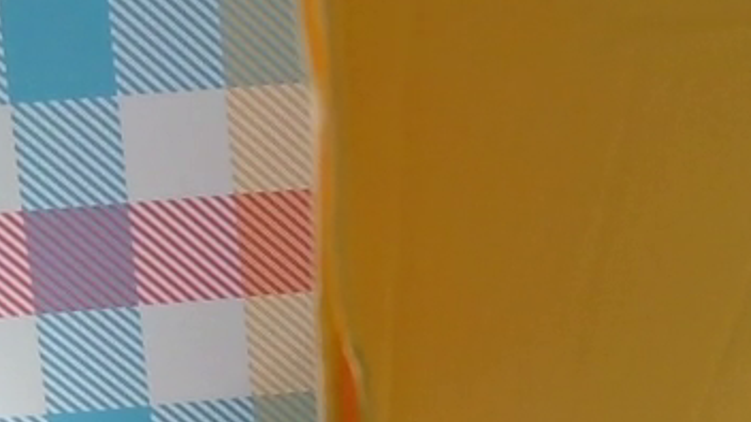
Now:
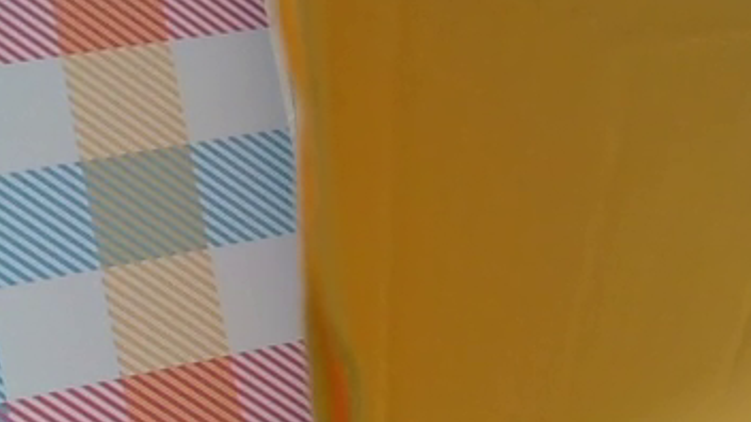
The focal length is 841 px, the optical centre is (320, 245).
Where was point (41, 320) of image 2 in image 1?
[166, 131]
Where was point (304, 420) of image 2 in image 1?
hidden
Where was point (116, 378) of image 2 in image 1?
[229, 194]
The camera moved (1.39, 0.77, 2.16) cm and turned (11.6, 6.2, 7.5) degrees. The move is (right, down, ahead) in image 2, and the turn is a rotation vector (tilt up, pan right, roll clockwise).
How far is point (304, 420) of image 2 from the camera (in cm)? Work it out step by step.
Match in image 1: hidden, so can't triangulate
Estimated depth ≈ 67.9 cm
